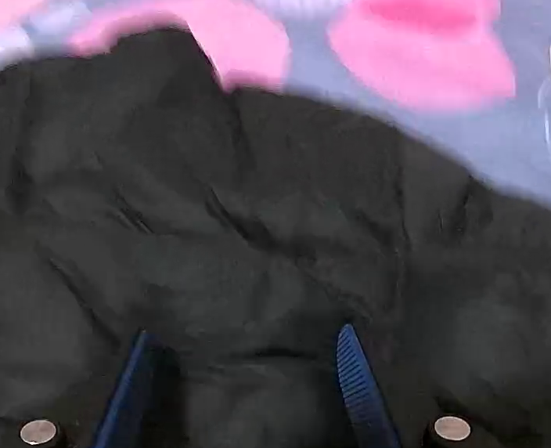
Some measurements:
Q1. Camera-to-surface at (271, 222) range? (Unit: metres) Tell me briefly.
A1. About 0.159 m from the camera.

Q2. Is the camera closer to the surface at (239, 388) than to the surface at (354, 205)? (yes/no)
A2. yes

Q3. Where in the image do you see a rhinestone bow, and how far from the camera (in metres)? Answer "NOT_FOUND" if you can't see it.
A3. NOT_FOUND

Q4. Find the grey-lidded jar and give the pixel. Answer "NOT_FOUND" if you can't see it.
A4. NOT_FOUND

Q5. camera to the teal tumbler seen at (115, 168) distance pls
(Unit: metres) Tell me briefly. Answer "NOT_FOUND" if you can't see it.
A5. NOT_FOUND

